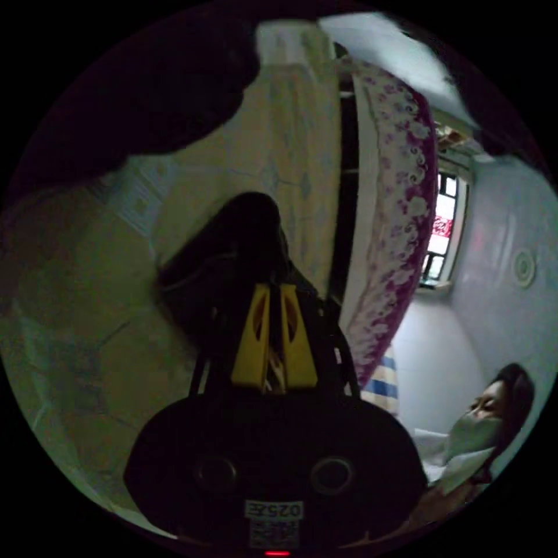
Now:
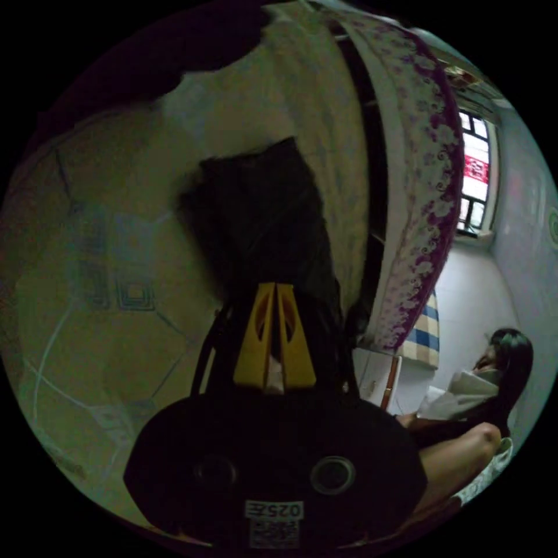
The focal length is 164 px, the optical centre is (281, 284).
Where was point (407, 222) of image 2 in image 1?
[365, 288]
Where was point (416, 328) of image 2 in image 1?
[374, 378]
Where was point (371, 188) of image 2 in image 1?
[335, 253]
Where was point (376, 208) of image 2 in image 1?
[338, 273]
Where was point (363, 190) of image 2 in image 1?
[327, 256]
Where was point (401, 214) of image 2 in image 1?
[361, 281]
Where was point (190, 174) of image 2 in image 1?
[136, 290]
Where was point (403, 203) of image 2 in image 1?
[364, 271]
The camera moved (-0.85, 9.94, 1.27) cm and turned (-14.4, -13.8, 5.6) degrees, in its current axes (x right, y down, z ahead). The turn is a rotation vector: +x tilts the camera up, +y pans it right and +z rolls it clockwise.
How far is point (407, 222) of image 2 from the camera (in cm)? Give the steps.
In image 1: (365, 288)
Lens distortion: too large to triangulate
Depth: about 67.9 cm
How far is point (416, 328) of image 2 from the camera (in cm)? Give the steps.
In image 1: (374, 378)
Lens distortion: too large to triangulate
Depth: about 163.9 cm
